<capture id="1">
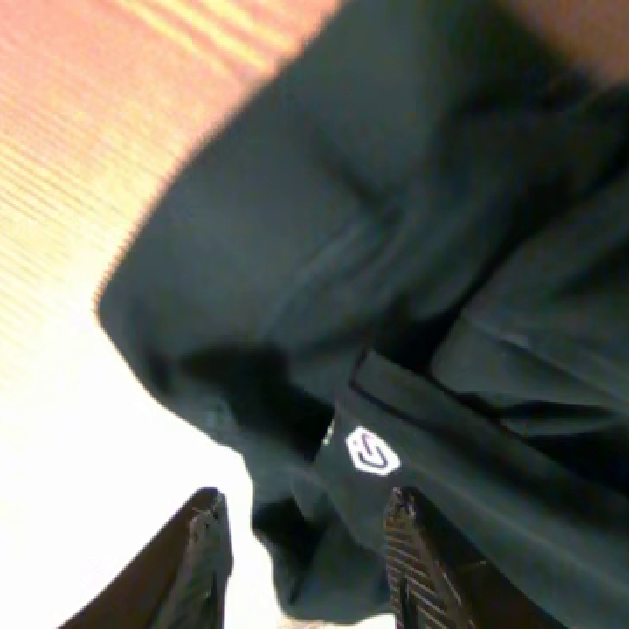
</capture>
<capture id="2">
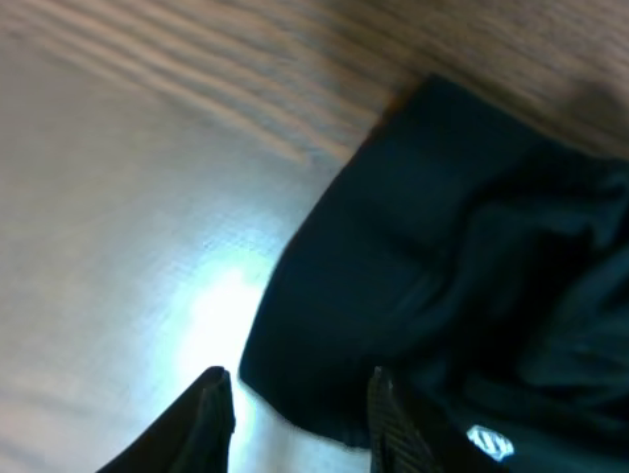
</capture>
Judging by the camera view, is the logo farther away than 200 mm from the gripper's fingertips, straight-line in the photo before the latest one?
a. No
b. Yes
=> a. No
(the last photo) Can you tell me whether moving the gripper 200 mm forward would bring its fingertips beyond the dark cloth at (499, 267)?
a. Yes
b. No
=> a. Yes
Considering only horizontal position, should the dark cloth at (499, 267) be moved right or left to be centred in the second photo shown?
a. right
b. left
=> b. left
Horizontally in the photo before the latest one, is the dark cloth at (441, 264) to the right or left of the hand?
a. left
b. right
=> b. right
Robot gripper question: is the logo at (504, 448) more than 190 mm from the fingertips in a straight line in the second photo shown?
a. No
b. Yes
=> a. No
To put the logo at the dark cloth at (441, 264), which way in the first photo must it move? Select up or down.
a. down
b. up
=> b. up
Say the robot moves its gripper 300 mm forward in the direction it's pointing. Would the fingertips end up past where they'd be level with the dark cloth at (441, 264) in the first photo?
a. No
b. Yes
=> b. Yes
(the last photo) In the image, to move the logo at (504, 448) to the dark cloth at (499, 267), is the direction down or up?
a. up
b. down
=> a. up
